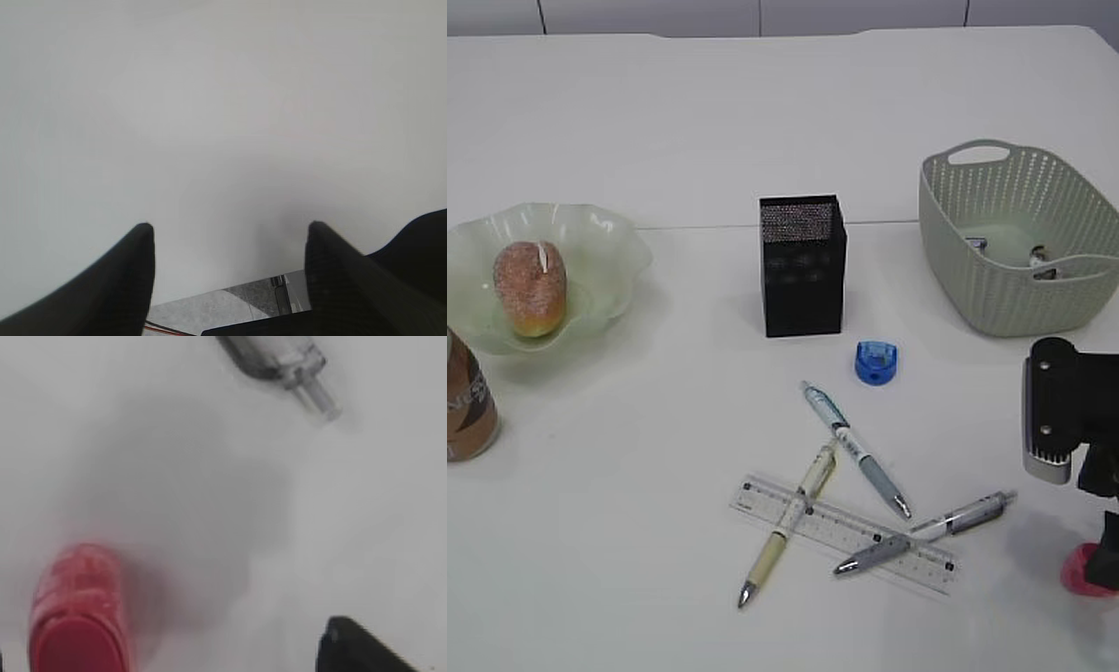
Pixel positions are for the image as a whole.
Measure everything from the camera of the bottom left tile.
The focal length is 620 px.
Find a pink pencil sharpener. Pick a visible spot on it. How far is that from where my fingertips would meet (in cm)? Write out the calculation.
Where the fingertips would meet: at (157, 637), depth ≈ 12.1 cm
Pink pencil sharpener: at (85, 646), depth ≈ 11.7 cm
Ahead = object depth − fingertip depth = 11.7 − 12.1 = -0.4 cm
Right of the fingertips ≈ -1.3 cm
Down from the fingertips ≈ 0.1 cm
Distance = √(ahead² + right² + down²) = √((-0.4)² + (-1.3)² + 0.1²) = 1.4 cm
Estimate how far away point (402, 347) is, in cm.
14.2
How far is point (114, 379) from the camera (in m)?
0.140
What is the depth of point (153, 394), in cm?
14.2
